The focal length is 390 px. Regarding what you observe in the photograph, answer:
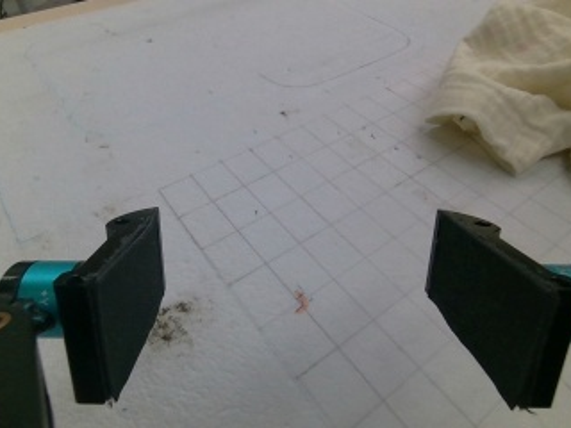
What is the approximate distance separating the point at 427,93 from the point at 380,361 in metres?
0.20

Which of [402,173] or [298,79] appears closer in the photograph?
[402,173]

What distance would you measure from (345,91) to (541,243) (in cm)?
15.4

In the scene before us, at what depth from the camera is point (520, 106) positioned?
0.747ft

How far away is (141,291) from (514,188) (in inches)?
8.16

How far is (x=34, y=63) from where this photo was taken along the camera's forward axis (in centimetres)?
29.0

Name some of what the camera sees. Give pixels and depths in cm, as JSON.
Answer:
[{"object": "cloth", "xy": [550, 81], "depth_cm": 23.3}]

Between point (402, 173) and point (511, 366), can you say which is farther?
point (402, 173)

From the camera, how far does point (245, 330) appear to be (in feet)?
0.50

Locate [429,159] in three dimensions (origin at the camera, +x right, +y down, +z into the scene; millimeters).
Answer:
(83, -32, 230)

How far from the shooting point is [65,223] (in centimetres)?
18.4

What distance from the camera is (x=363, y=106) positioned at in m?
0.27

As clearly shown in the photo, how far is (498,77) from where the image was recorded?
0.823ft

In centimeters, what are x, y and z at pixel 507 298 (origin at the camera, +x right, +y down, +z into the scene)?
(4.2, 1.6, 7.7)

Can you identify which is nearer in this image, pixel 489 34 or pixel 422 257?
pixel 422 257

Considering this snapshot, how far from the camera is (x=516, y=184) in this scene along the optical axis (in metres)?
0.22

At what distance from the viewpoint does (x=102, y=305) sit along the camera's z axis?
0.07m

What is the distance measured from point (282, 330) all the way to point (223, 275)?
0.118 feet
